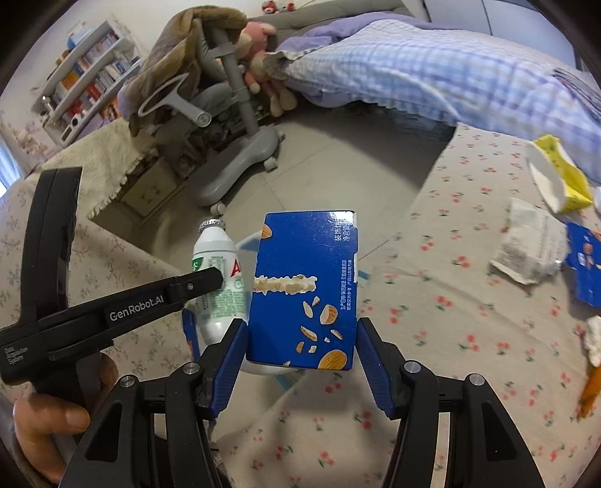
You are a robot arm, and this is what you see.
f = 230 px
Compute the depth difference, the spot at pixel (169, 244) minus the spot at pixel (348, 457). 36.5 inches
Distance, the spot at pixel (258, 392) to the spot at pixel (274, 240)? 19.8 inches
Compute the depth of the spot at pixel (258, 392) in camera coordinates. 19.7 inches
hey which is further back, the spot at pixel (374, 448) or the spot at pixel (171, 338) The spot at pixel (171, 338)
